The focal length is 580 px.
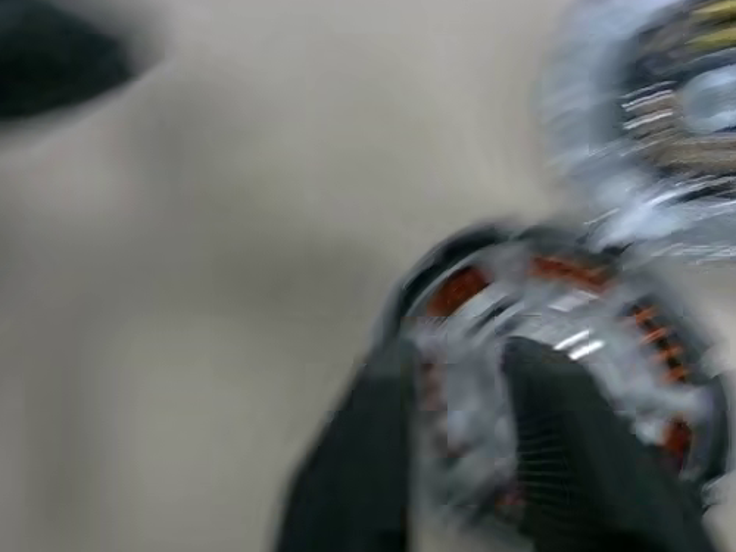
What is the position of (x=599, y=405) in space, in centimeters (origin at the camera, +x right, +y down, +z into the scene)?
(2.9, 1.6, 7.1)

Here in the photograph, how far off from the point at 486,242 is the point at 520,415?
81mm

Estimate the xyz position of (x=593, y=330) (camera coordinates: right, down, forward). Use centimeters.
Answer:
(5.9, 1.4, 14.8)

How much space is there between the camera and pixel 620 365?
0.469ft

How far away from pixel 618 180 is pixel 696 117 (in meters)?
0.026

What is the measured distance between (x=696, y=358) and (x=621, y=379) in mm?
21

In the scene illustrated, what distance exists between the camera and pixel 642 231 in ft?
0.513

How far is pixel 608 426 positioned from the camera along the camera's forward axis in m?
0.068

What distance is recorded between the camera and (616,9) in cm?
15.1

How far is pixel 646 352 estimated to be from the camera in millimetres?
145

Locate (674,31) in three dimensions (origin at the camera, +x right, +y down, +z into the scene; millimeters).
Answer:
(80, -64, 149)

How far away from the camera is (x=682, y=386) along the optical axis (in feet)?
0.460

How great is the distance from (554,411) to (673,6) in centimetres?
12.7

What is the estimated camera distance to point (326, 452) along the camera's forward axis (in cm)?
6.7

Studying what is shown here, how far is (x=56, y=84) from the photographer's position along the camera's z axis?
10.7cm

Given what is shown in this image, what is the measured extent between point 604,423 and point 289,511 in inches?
1.50

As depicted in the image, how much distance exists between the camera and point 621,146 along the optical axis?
0.514 ft

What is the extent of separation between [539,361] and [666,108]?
10.6 centimetres
